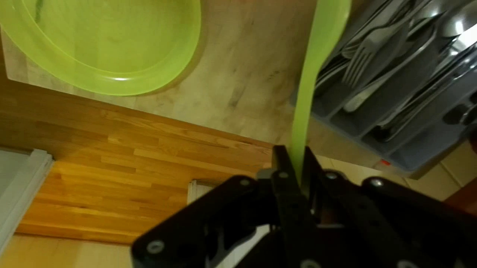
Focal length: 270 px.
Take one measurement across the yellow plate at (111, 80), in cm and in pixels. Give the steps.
Physical size ~ 17.3 cm
Edge pixels: (18, 48), (196, 48)
Apparent size = 196 - 18 = 178 px
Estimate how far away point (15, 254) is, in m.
2.07
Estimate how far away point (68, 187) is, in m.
1.83
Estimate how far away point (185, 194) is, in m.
2.03
